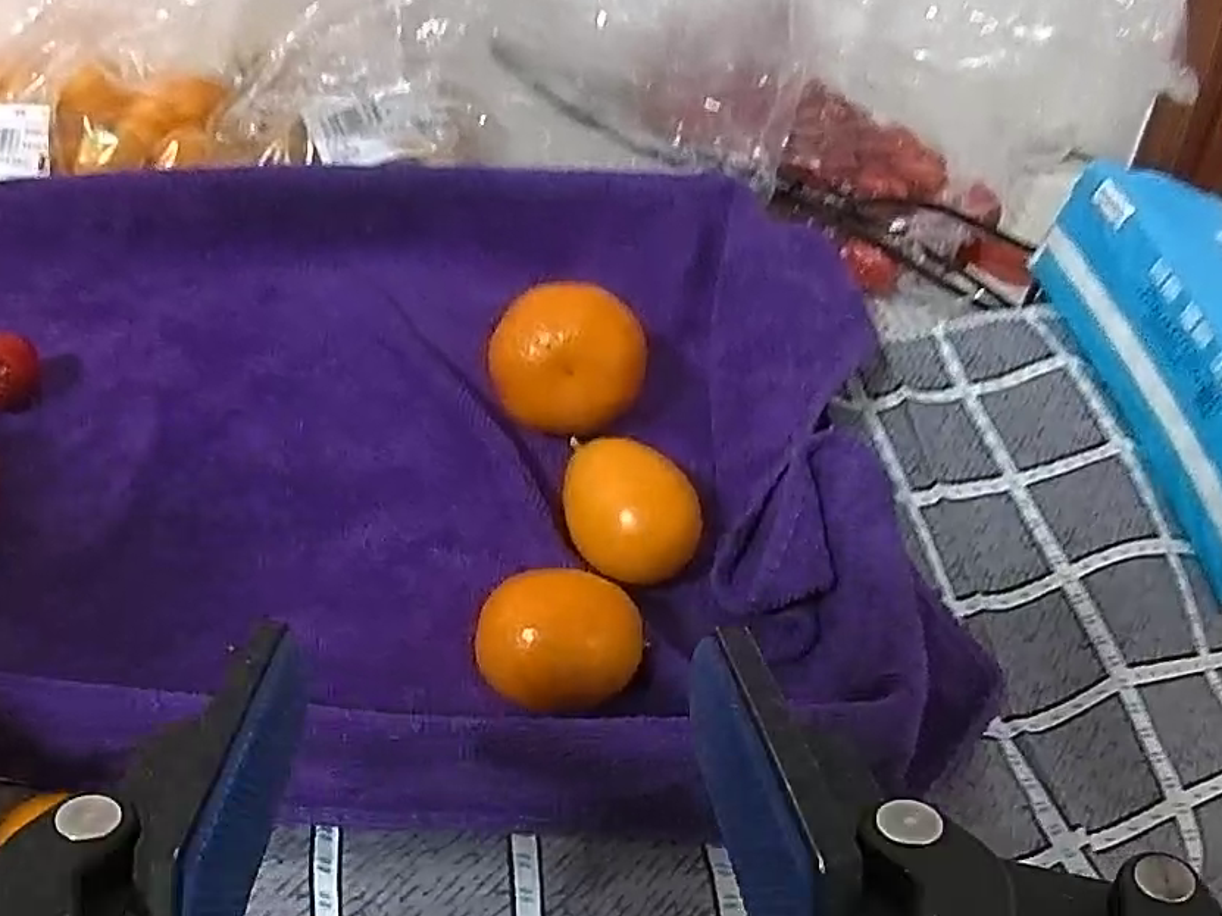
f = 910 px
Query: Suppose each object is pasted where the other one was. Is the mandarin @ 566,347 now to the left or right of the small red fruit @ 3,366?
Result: left
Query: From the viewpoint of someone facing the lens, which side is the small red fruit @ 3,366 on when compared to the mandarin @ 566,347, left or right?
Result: right
